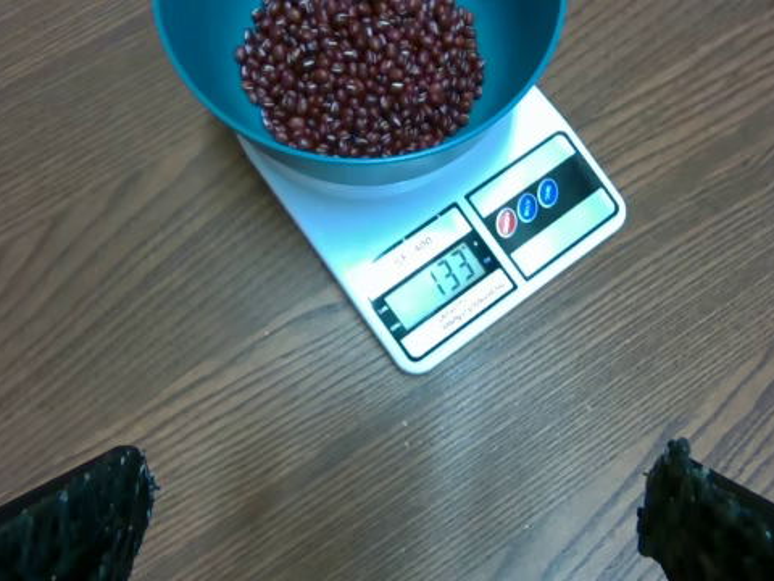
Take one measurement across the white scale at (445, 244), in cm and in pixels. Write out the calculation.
Actual span ≈ 14.9 cm
Opposite edges: (326, 262), (547, 102)
Apparent span = sqrt((547 - 326)^2 + (262 - 102)^2) = 273 px
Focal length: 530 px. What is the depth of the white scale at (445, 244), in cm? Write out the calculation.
Distance from the camera = focal length * actual span / apparent span = 530 * 14.9 / 273 = 28.9 cm
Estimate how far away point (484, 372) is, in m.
0.280
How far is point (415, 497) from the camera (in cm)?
26.6
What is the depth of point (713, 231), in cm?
29.9
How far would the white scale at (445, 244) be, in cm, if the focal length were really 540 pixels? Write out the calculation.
Distance from the camera = focal length * actual span / apparent span = 540 * 14.9 / 273 = 29.5 cm
